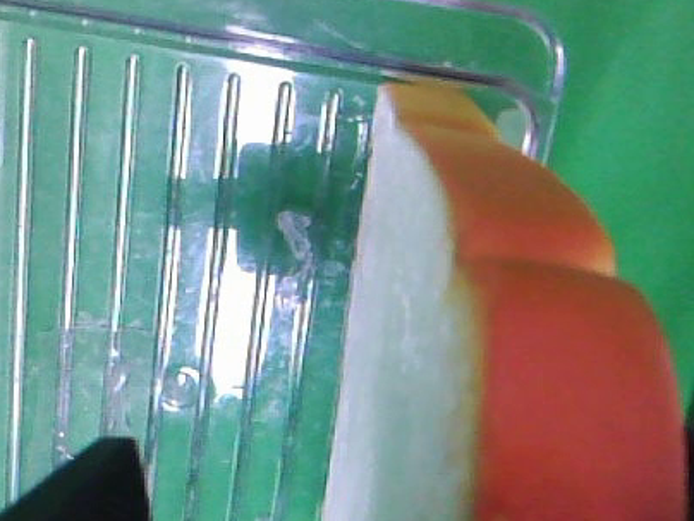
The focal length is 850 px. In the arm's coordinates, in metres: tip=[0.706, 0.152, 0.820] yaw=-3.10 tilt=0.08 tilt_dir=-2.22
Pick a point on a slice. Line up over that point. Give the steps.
Slice: pixel (505, 489)
Where the gripper would land: (398, 469)
Offset right in the picture ≈ 0.005 m
Offset up in the picture ≈ 0.027 m, ignoring height (the point only appears below the landing spot because of the viewpoint)
Picture right, in the arm's axes = (cos(yaw), sin(yaw)) = (cos(-3.10), sin(-3.10)) = (-0.999, -0.042)
Picture up, in the arm's axes = (-sin(yaw), cos(yaw)) = (0.042, -0.999)
Move = offset right · picture right + offset up · picture up = 0.005 · (-0.999, -0.042) + 0.027 · (0.042, -0.999) = (-0.004, -0.027) m
Goal = tip + move = (0.706, 0.152) + (-0.004, -0.027) = (0.702, 0.125) m
Length of the move = √((-0.004)² + (-0.027)²) = 0.027 m
Lined up before the move (within 0.02 m)? 0.027 ≥ 0.02, so no
